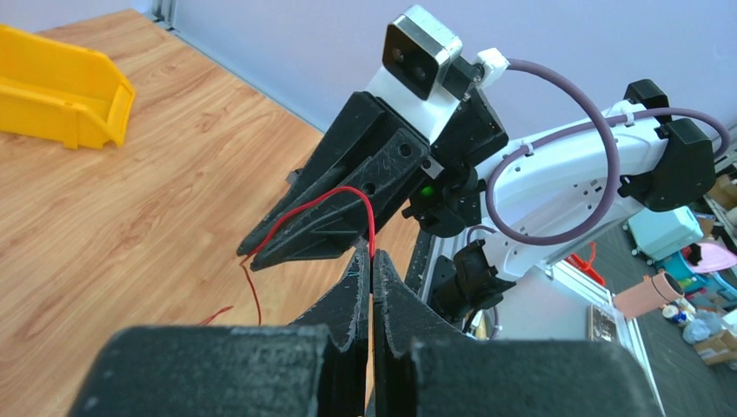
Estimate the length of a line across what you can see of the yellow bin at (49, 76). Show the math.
Physical size ~ 13.0 cm
Opposite edges: (48, 138), (71, 45)
Size in pixels = sqrt((71 - 48)**2 + (138 - 45)**2) = 96 px
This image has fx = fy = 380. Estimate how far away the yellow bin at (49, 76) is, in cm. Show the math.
Distance = focal length * physical size / size in pixels = 380 * 13.0 / 96 = 51.5 cm
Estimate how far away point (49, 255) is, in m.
0.41
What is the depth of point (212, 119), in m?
0.65
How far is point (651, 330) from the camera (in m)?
2.77
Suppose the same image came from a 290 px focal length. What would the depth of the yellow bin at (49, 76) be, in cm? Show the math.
Distance = focal length * physical size / size in pixels = 290 * 13.0 / 96 = 39.3 cm
